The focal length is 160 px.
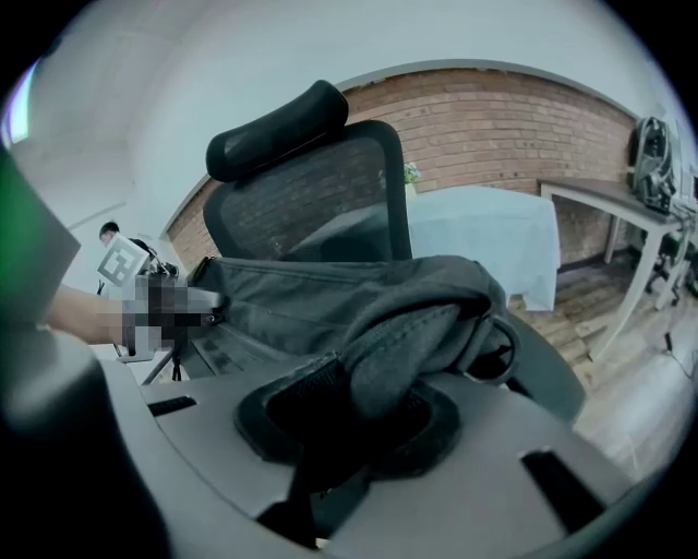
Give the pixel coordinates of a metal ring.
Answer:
(496, 349)

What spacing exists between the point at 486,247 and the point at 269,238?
0.54 m

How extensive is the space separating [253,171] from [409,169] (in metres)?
0.61

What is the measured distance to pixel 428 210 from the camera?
440 mm

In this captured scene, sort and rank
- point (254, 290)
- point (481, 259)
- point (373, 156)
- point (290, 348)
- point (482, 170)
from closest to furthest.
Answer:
point (290, 348) → point (254, 290) → point (373, 156) → point (481, 259) → point (482, 170)

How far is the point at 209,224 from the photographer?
0.35 metres

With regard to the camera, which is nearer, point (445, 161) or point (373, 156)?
point (373, 156)

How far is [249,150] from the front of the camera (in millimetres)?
289

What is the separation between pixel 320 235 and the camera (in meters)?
0.35

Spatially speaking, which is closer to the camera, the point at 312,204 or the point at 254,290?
the point at 254,290

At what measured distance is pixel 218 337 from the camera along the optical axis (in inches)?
7.23

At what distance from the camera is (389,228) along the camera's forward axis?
336 millimetres

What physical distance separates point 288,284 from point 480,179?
3.524 ft

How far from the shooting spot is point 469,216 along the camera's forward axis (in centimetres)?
33.1

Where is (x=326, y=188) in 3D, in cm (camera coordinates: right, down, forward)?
(-5.5, -18.9, 32.8)

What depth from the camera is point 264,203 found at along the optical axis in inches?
13.56

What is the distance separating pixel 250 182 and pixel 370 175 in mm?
286

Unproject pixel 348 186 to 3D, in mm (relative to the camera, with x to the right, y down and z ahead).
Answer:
(-8, -191, 324)
